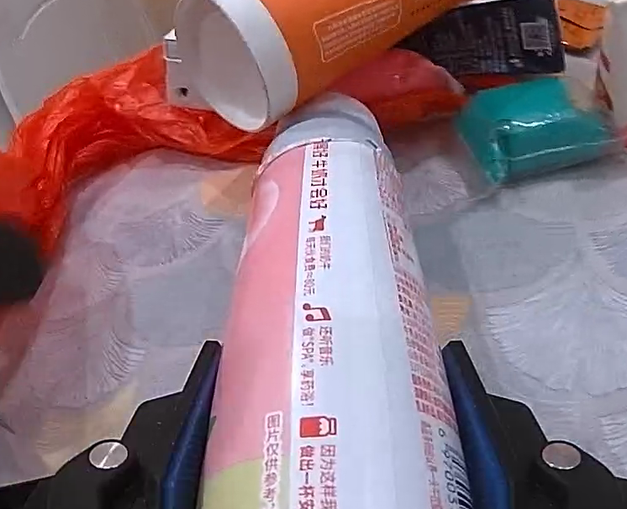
> i need the depth for pixel (71, 474)
Round it.
approx. 3 inches
> Please tell me the depth of pixel (432, 420) as seen from the camera. Round it.
approx. 3 inches
> What's the camera depth reading for pixel (20, 81)? Round it.
approx. 56 inches
> quick q: pixel (218, 285) under 3 inches from the cam? Write 1 for yes and 0 for no.
0
> How far is pixel (582, 68) from where the picture was taken? Round it.
approx. 9 inches
> What's the distance from my viewpoint to pixel (132, 283)? Round it.
approx. 7 inches
> If I'm looking through this camera, how far away is pixel (390, 405)? Round it.
approx. 3 inches
